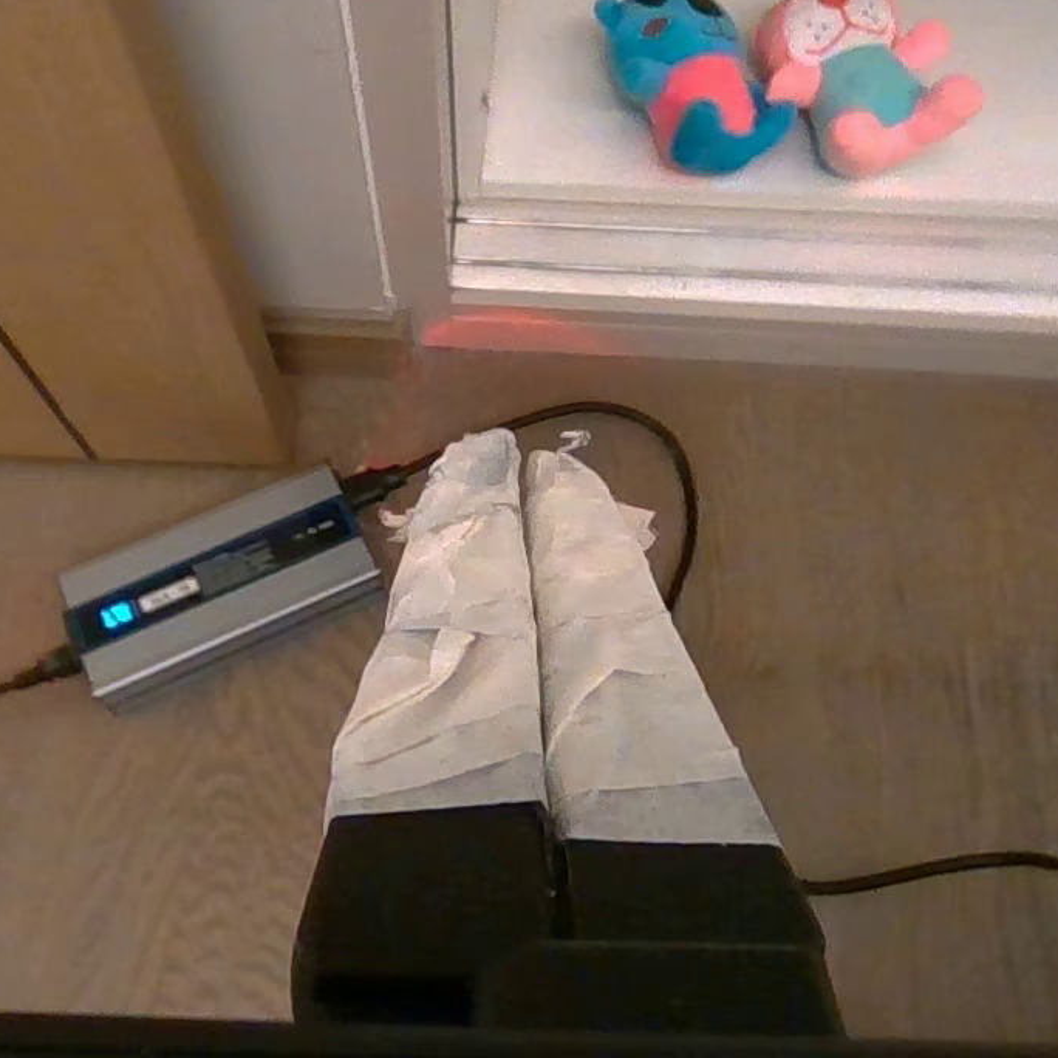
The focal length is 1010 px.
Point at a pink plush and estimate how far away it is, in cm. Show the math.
Pixel: (842, 62)
Opposite edges: (800, 105), (941, 23)
Apparent size = sqrt((941 - 800)**2 + (105 - 23)**2) = 163 px
Actual size ~ 11.8 cm
Distance from the camera = focal length * actual size / apparent size = 1010 * 11.8 / 163 = 73.1 cm
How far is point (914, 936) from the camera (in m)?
0.62
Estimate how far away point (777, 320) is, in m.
0.77
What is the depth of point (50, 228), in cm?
54.3
